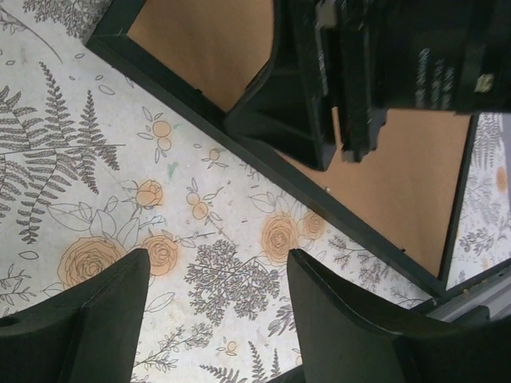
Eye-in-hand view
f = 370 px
Is the brown backing board at (206, 37) on the left or right of the gripper as seen in the photo? Answer: left
how far till the fingertips are even with the brown backing board at (206, 37) Answer: 0.171 metres
